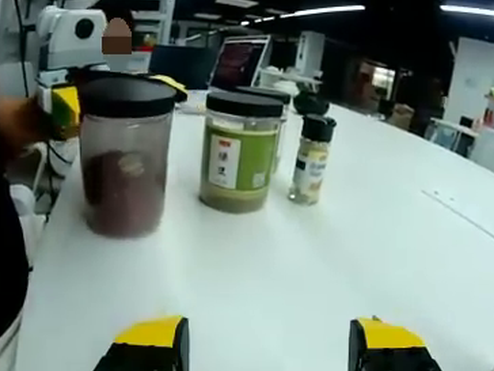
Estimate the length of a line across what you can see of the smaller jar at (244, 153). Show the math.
Actual size ≈ 7.6 cm
Edges: (203, 148), (275, 158)
Size in pixels = sqrt((275 - 203)^2 + (158 - 148)^2) = 73 px
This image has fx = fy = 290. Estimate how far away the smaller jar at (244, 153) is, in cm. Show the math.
Distance from the camera = focal length * actual size / size in pixels = 290 * 7.6 / 73 = 30.2 cm
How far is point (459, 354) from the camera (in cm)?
15.8
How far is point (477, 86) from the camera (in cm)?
390.9
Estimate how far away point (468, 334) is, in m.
0.18
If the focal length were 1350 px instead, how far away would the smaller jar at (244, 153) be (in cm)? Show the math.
Distance from the camera = focal length * actual size / size in pixels = 1350 * 7.6 / 73 = 140.5 cm
